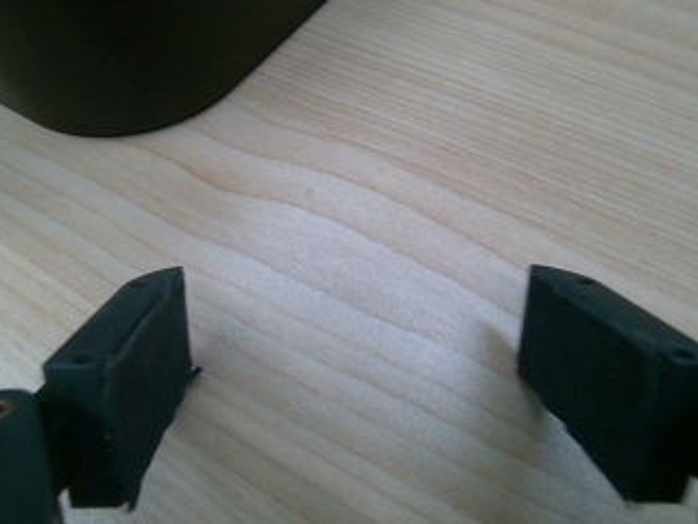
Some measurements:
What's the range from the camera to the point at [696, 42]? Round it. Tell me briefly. About 7in from the camera.
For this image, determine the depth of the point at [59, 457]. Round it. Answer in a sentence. It's roughly 2in from the lens.
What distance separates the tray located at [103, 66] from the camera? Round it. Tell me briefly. Roughly 4in.
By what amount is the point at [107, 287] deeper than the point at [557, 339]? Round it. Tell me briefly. Something like 1in.
